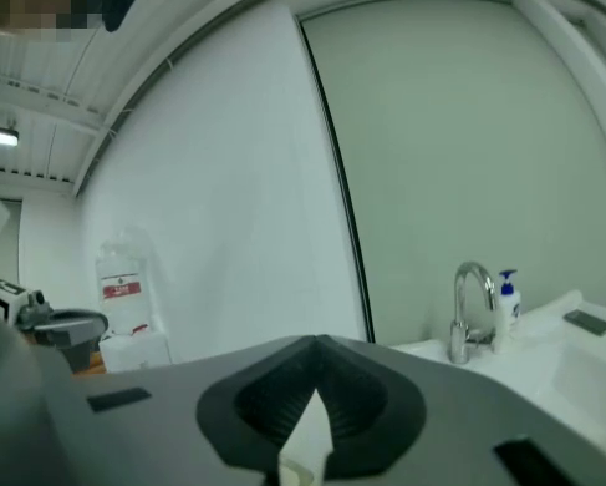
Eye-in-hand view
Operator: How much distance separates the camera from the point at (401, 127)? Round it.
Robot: 59 cm.
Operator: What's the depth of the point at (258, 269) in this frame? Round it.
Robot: 60 cm.
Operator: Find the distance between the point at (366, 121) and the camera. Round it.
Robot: 63 cm.
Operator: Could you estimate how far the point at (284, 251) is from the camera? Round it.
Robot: 57 cm.
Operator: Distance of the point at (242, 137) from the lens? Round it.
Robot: 65 cm.
